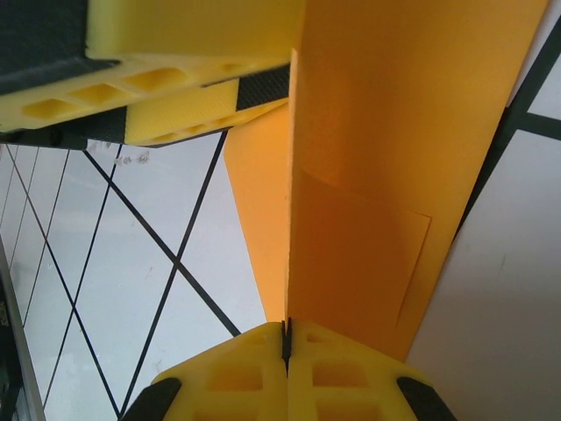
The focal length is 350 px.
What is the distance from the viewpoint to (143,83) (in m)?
0.068

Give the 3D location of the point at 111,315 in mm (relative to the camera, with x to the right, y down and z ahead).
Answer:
(-101, 61, 207)

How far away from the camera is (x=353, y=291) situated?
9.7cm

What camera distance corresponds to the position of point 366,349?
73 mm

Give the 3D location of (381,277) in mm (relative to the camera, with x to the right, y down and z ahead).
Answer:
(27, 17, 93)

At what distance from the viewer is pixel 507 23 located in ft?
0.258

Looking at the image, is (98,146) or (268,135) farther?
(98,146)

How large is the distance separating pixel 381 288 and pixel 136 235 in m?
0.149

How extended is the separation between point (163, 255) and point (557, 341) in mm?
155

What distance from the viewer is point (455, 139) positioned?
8.4 cm

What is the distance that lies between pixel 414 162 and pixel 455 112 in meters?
0.015

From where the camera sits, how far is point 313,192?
0.106m

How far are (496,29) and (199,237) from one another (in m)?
0.126

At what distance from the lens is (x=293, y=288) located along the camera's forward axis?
105 mm

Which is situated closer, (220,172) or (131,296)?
(220,172)

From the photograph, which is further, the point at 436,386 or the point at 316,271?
the point at 316,271

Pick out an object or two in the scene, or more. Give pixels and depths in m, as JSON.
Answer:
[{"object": "paper", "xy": [377, 132], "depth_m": 0.096}]

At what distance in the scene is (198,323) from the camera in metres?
0.149
